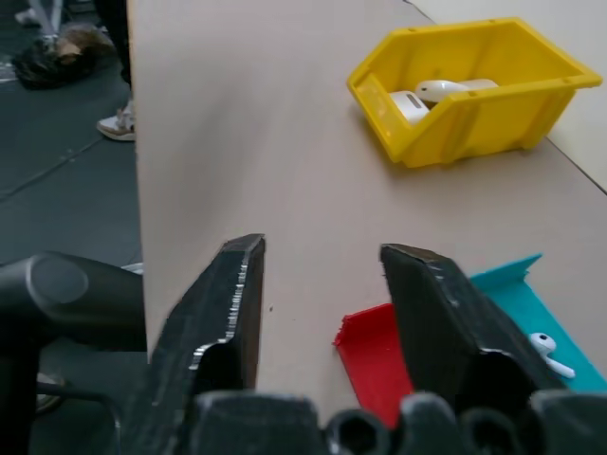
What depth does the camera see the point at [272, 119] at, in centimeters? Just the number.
36.2

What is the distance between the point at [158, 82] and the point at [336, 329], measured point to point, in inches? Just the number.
12.8

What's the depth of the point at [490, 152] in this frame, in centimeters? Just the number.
33.2

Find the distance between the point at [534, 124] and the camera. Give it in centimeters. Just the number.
31.6

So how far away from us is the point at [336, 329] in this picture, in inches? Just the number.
9.1

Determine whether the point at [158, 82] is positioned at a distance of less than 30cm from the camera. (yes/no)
no

